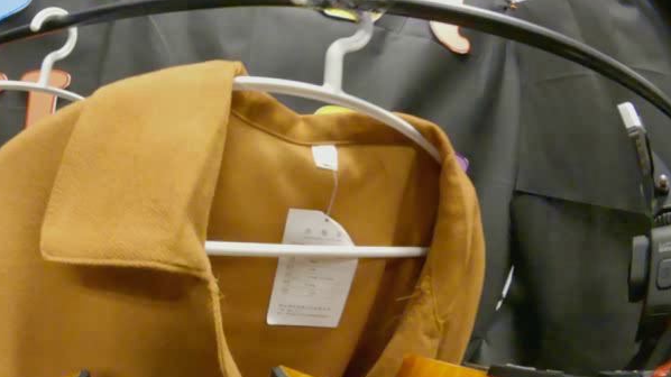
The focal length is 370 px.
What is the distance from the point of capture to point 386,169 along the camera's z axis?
8.86 inches

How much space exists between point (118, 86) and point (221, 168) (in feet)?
0.227

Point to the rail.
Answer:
(480, 24)

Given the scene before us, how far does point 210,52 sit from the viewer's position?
66.2 centimetres

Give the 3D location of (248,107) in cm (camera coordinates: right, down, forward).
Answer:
(-4.2, -4.7, 17.5)

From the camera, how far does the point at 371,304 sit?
0.742 feet

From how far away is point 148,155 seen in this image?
109 mm

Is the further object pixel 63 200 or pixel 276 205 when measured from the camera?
pixel 276 205

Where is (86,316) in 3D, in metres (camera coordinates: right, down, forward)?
(-0.100, 0.062, 0.114)

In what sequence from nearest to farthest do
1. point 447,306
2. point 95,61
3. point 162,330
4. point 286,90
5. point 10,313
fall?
point 10,313 → point 162,330 → point 286,90 → point 447,306 → point 95,61

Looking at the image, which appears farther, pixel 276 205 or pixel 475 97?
pixel 475 97

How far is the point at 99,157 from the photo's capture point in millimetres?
105

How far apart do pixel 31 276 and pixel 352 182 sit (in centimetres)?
17.7

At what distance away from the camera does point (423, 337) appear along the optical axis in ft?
0.678

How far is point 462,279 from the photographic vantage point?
9.11 inches

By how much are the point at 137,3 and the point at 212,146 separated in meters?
0.183

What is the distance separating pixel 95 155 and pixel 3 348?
0.105 meters

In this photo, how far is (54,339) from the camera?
4.13 inches
